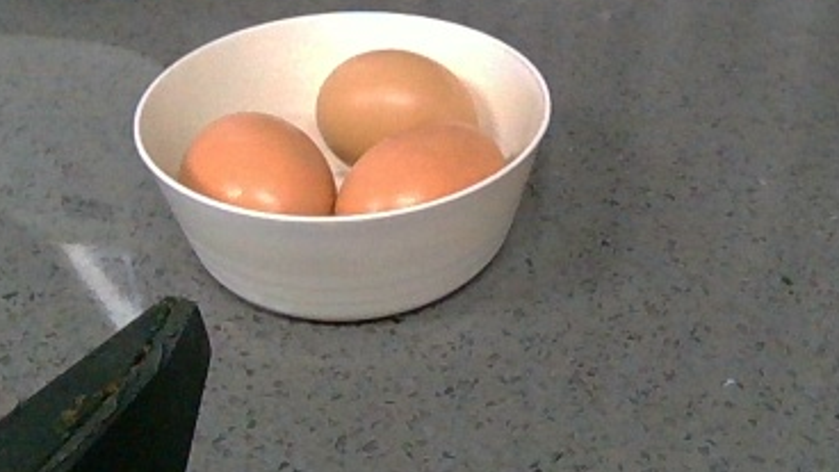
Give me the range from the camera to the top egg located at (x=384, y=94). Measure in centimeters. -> 28.1 cm.
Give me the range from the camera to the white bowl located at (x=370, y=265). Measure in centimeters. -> 23.0 cm.
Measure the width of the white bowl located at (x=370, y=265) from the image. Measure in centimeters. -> 10.3 cm.
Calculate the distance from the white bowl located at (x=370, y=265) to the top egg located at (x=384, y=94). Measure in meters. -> 0.068 m.
